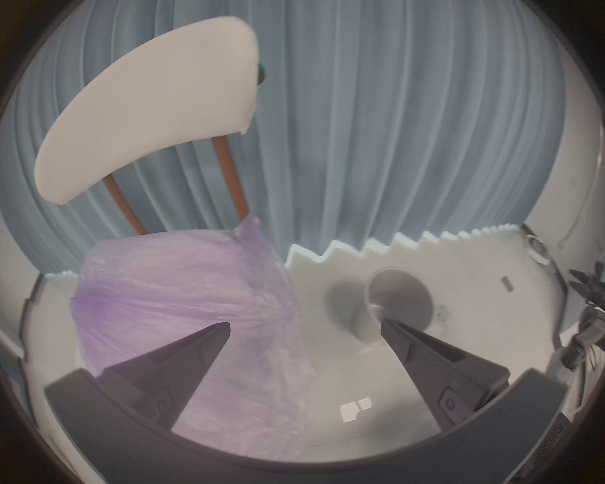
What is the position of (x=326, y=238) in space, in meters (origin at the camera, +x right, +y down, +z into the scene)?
(0.109, -0.017, 0.709)

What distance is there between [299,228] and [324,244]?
12.6 centimetres

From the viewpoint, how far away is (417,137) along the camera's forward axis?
1.423 ft

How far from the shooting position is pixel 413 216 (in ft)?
2.367

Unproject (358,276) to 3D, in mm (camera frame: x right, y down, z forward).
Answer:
(260, 157, 728)

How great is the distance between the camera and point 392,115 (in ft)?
1.185

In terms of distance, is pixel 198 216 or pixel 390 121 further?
pixel 198 216

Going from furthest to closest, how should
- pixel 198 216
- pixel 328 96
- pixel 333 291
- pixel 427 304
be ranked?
pixel 333 291 > pixel 198 216 > pixel 427 304 > pixel 328 96

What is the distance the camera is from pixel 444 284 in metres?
0.663

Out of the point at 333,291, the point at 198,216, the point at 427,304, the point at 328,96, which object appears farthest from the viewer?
the point at 333,291

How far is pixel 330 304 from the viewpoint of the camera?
642 millimetres

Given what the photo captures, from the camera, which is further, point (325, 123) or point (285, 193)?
point (285, 193)

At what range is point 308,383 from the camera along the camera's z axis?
1.413ft

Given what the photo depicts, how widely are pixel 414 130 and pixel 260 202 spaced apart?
591 millimetres

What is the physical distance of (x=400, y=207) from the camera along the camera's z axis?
62.5 cm

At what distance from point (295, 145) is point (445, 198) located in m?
0.790

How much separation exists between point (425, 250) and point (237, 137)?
41.42 inches

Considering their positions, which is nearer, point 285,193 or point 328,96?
point 328,96

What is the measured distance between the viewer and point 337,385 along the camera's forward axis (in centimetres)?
42.6

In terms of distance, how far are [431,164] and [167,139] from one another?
85.3 centimetres

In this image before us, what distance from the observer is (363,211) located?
0.616 m

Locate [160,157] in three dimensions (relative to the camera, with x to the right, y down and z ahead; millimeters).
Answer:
(-381, -229, 322)

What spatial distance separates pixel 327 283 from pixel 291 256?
0.221m
